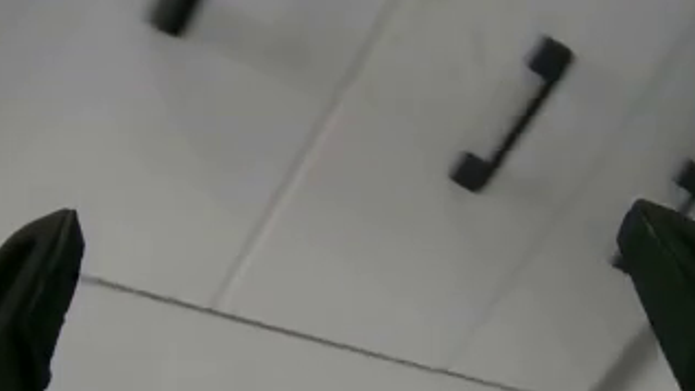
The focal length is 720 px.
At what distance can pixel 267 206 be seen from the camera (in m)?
0.387

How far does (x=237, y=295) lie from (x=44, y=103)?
0.148 meters

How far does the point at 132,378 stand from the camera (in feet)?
1.288

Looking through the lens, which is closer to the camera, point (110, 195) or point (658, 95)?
point (110, 195)

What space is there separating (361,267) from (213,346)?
10.0 cm

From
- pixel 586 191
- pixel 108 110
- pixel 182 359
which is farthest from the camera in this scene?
pixel 586 191

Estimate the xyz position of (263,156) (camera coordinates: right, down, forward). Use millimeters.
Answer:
(-44, -20, 375)

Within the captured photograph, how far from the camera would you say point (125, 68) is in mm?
326

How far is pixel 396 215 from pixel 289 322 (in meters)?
0.090

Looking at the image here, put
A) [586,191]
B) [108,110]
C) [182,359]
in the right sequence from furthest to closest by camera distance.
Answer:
[586,191], [182,359], [108,110]

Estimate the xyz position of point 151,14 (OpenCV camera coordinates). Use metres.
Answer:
(-0.087, -0.079, 0.322)

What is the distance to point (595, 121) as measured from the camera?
0.470 meters

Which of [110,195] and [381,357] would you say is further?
[381,357]

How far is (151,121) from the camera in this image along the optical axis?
34.1 cm

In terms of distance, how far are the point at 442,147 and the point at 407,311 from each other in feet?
0.364

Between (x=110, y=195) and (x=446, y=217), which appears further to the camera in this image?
(x=446, y=217)

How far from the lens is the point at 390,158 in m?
0.411

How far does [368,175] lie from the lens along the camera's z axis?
409mm

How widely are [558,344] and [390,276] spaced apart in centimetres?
18.1

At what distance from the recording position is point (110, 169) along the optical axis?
1.116ft

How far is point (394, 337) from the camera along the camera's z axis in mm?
469

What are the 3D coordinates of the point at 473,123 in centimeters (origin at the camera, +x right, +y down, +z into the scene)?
(7.2, -4.0, 42.6)

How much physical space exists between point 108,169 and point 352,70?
0.133 meters
